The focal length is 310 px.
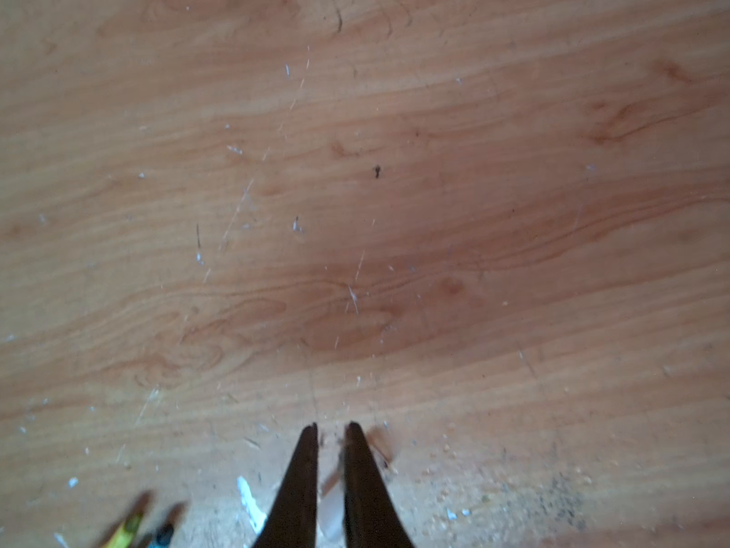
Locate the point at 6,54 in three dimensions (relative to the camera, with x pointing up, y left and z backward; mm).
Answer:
(116, 201, -147)

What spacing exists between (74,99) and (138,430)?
168 mm

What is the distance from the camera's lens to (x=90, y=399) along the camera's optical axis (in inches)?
5.57

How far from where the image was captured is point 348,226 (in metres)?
0.150

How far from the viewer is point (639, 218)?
156mm

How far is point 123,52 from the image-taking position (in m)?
0.150

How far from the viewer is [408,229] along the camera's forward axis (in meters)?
0.151

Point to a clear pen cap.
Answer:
(331,509)

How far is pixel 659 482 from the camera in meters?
0.151

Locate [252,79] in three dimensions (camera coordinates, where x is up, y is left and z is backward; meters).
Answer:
(0.095, 0.059, -0.152)

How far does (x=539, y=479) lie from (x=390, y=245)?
0.387 ft

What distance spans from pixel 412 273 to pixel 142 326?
0.449 feet

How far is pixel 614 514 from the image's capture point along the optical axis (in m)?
0.149

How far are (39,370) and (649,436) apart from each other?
29.1 cm

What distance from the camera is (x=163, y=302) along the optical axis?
14.5cm
